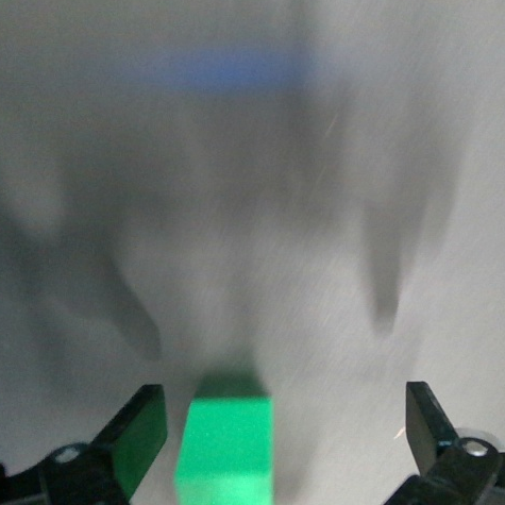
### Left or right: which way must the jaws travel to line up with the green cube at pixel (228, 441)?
Left

